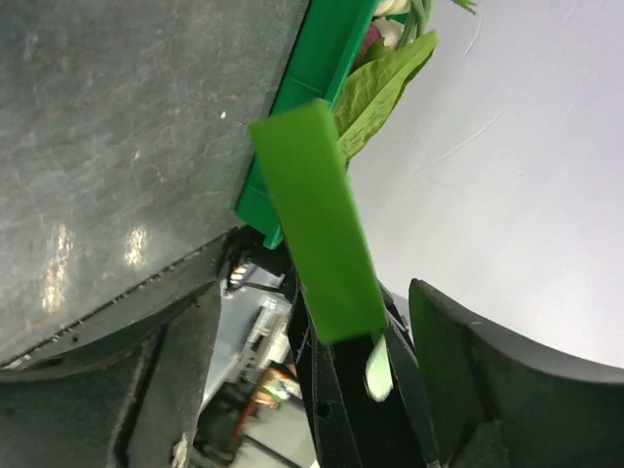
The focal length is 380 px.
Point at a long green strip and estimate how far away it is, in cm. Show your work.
Position in the image: (297, 150)
Edge pixels: (287, 112), (355, 335)
Span in pixels = √((355 - 287)² + (335 - 112)²) = 233 px
Physical span ≈ 8.1 cm
Depth = focal length × physical span / span in pixels = 380 × 8.1 / 233 = 13.2 cm
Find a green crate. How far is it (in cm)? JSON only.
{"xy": [334, 28], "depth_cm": 35.4}
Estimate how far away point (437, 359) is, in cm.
11.1
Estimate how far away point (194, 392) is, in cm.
11.6
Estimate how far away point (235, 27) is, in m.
0.267
